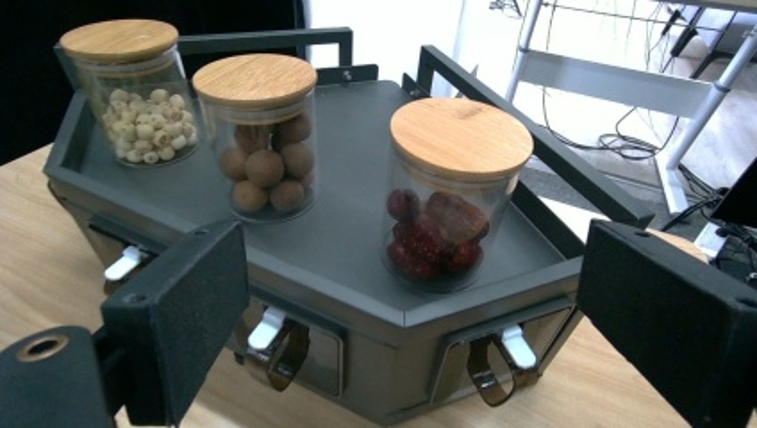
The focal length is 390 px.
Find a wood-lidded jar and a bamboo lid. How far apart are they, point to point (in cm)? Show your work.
Wood-lidded jar: pixel (461, 143), depth ≈ 16.6 cm
Bamboo lid: pixel (256, 81), depth ≈ 19.9 cm
Offset across the image ≈ 10.5 cm
Depth offset = 19.9 - 16.6 = 3.3 cm
Distance = sqrt(offset across the image^2 + depth offset^2) = sqrt(10.5^2 + 3.3^2) = 11.0 cm
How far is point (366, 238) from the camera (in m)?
0.23
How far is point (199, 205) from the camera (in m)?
0.25
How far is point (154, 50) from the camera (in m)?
0.23
